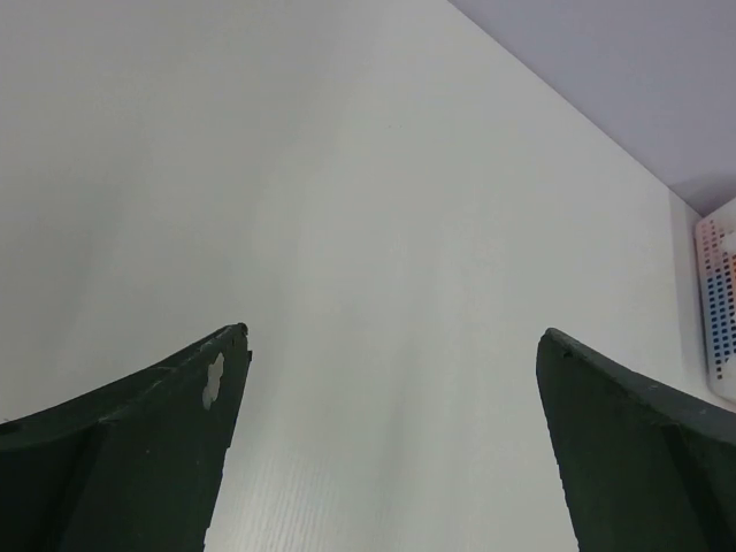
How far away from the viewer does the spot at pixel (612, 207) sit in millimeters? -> 645 millimeters
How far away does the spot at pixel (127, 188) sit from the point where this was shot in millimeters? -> 323 millimeters
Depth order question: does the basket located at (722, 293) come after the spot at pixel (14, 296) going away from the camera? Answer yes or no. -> yes
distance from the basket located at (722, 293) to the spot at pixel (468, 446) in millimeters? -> 508 millimeters
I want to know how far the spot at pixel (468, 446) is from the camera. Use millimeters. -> 414 millimeters
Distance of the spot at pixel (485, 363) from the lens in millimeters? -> 448 millimeters
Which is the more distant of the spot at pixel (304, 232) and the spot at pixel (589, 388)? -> the spot at pixel (304, 232)
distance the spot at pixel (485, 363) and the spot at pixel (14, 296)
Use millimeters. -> 353 millimeters
